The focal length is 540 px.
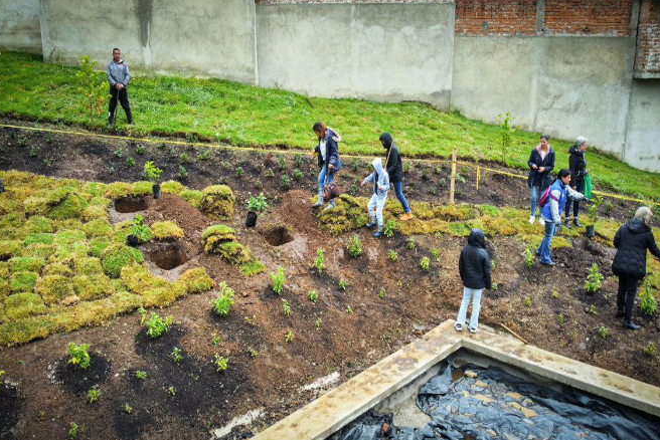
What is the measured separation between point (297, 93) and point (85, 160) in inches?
301

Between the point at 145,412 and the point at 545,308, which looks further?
the point at 545,308

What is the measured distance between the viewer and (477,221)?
37.9 ft

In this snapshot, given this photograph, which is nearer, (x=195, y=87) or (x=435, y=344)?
(x=435, y=344)

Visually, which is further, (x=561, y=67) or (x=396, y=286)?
(x=561, y=67)

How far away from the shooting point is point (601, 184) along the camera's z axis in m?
15.0

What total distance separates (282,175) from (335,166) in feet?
7.08

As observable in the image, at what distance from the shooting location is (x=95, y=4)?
16.5 m

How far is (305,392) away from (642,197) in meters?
11.7

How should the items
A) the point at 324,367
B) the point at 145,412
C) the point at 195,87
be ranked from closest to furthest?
1. the point at 145,412
2. the point at 324,367
3. the point at 195,87

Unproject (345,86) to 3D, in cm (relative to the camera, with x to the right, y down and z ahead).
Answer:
(51, -436, 1783)

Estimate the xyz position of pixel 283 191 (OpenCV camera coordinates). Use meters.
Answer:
(-1.03, -0.63, 11.94)

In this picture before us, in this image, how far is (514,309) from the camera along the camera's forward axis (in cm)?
950

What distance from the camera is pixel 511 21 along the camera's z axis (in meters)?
17.6

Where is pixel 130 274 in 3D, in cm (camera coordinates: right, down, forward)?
(-316, 87, 857)

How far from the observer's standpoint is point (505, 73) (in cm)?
1800

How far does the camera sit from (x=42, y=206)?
9813 mm

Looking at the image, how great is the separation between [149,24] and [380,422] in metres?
14.4

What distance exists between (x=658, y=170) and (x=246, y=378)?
16612 millimetres

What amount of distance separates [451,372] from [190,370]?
3.80m

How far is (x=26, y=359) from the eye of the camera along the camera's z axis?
6857 millimetres

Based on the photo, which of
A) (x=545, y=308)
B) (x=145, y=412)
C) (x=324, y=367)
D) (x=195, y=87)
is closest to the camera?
(x=145, y=412)

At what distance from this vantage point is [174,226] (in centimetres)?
978
